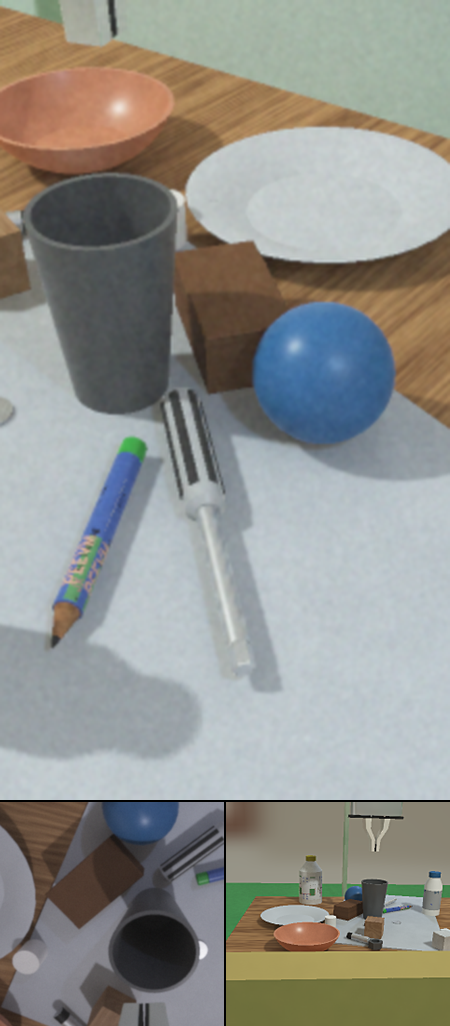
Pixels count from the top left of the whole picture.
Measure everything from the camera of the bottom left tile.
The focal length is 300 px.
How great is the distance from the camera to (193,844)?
10.49 inches

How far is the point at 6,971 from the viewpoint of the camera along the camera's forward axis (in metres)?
0.357

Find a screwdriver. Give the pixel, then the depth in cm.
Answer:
(222, 832), 25.6 cm

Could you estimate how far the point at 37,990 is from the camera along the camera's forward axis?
1.172ft

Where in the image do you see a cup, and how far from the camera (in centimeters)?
[154, 944], 28.4 centimeters

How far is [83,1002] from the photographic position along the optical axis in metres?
0.356

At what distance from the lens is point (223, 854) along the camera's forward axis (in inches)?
10.97

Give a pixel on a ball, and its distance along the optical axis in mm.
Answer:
(140, 804), 215 mm

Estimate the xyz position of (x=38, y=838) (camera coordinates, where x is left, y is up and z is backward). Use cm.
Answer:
(6.8, 7.2, -30.1)

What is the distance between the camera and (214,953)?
1.034ft

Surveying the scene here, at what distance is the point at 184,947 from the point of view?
246 millimetres

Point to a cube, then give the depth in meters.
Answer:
(107, 1014), 0.312 meters

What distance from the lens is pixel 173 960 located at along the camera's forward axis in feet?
0.824

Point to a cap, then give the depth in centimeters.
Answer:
[30,956], 31.2 centimeters

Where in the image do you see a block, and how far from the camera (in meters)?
[96, 881], 0.269 meters
